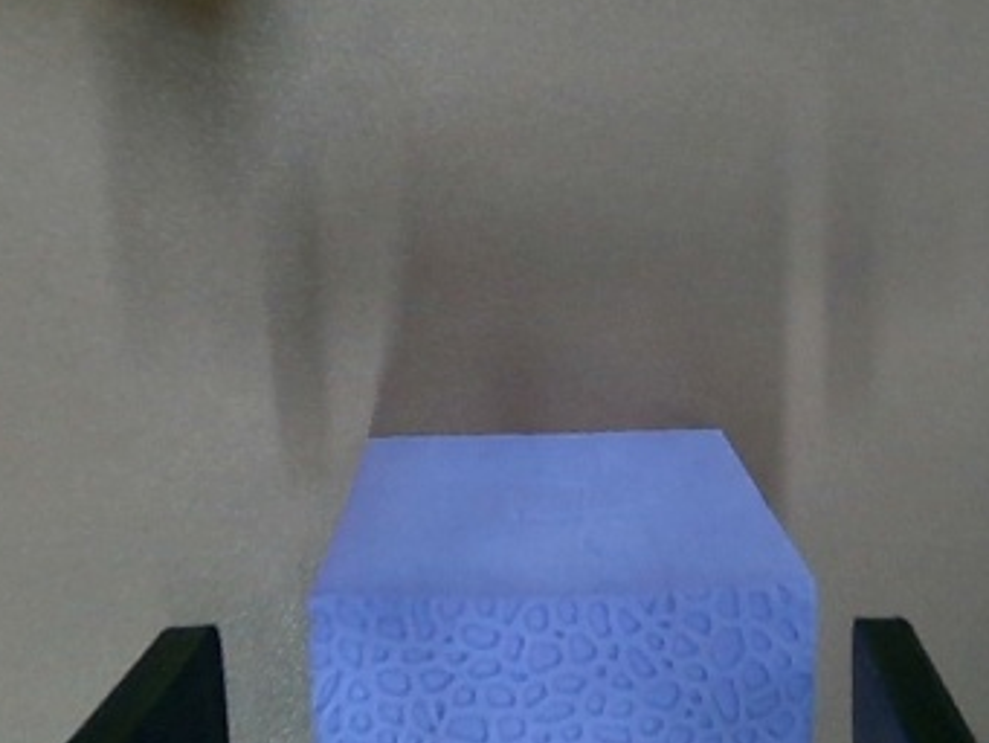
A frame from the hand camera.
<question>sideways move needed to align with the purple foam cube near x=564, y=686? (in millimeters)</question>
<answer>5 mm to the right.</answer>
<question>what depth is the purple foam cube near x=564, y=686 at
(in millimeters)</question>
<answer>130 mm.</answer>
